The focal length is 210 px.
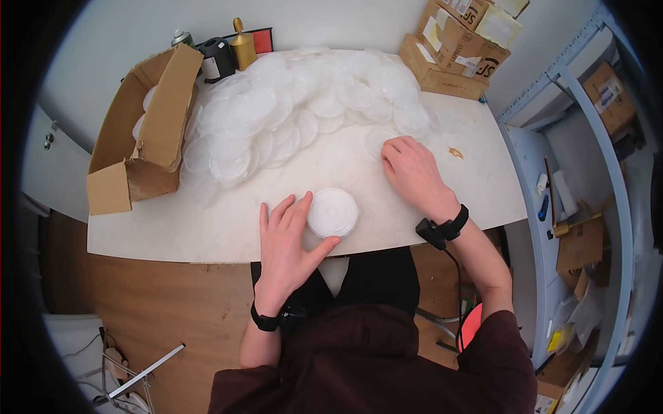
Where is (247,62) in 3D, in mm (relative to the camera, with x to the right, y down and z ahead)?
(-273, -386, 450)

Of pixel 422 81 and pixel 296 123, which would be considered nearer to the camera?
pixel 296 123

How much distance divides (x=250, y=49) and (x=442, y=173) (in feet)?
1.969

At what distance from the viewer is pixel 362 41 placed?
0.563 meters

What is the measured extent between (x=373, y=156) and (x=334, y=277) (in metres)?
0.392

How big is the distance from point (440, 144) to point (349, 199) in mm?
293

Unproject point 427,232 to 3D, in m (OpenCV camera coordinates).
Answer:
(0.156, 0.058, 0.377)

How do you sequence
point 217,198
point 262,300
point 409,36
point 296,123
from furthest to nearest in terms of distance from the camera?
point 409,36 > point 296,123 > point 217,198 > point 262,300

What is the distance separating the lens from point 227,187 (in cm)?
36.3

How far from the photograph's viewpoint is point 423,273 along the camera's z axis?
1.119 metres

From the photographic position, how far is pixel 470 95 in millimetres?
551

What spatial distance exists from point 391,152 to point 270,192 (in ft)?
0.792

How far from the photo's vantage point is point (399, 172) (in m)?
0.363

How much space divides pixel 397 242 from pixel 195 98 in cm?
63.9

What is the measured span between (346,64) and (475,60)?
35.7cm

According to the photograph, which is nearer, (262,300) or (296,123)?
(262,300)

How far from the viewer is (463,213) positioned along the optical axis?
34.3 centimetres

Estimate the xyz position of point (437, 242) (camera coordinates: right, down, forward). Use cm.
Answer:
(18.0, 8.1, 38.0)

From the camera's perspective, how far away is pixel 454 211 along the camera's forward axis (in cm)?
33.6

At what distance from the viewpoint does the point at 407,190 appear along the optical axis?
0.368 m

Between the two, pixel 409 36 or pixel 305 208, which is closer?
pixel 305 208

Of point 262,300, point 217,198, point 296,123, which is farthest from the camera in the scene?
point 296,123

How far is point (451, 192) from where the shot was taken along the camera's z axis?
13.59 inches
